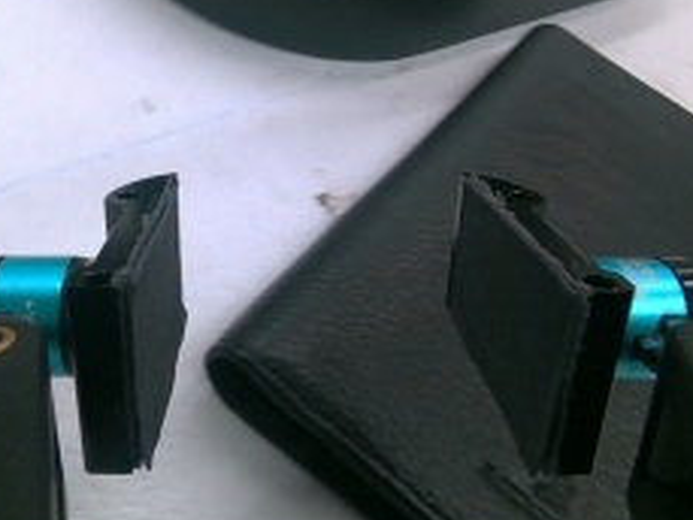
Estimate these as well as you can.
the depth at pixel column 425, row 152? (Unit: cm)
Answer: 18.8 cm or so.
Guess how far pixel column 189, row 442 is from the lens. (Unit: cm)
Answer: The depth is 13.2 cm.
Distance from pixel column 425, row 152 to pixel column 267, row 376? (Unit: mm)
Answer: Straight line: 87 mm.
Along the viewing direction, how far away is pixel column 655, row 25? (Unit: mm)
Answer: I'd estimate 320 mm.
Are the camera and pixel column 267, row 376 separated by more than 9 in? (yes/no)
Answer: No.
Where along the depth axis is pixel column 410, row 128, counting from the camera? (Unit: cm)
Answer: Its depth is about 21.4 cm.
